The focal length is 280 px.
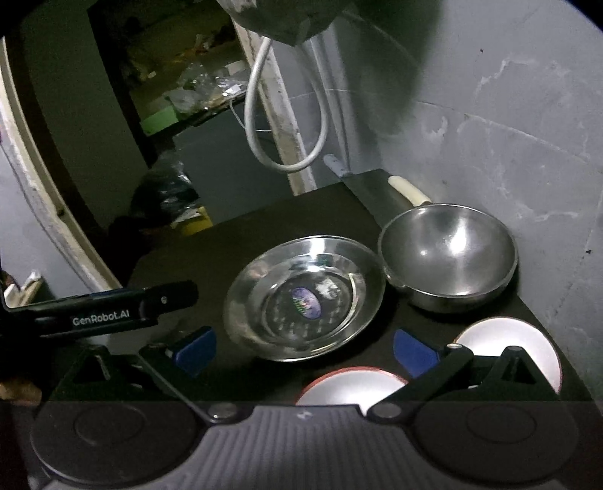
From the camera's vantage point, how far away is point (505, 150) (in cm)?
17.2

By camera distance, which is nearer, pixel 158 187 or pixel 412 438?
pixel 412 438

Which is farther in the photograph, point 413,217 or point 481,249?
point 413,217

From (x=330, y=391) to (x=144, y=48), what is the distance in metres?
2.091

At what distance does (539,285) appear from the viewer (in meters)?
0.177

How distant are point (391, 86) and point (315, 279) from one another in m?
0.267

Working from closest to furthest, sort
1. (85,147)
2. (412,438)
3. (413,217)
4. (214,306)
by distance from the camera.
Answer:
(412,438), (413,217), (214,306), (85,147)

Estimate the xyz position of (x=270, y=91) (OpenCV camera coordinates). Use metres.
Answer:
(-0.085, -0.400, 0.574)

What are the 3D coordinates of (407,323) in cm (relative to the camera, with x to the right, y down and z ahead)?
(8.7, 5.5, 22.8)

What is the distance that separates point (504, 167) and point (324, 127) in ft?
1.450

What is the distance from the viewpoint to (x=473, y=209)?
0.770 ft

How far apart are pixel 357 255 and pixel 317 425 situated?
236 millimetres

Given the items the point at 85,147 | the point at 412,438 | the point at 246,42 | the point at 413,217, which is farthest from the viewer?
the point at 85,147

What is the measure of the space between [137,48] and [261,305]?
78.49 inches

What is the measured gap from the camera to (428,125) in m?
0.269

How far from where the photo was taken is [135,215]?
1493 millimetres

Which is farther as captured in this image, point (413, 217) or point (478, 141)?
point (413, 217)

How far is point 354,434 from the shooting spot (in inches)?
1.85

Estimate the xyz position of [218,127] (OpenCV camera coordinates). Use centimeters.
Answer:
(-32.3, -48.4, 90.6)

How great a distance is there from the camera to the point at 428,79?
225 millimetres

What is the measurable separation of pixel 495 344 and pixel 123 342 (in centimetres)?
40.4

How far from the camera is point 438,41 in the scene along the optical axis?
6.98 inches

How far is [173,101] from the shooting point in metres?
1.441
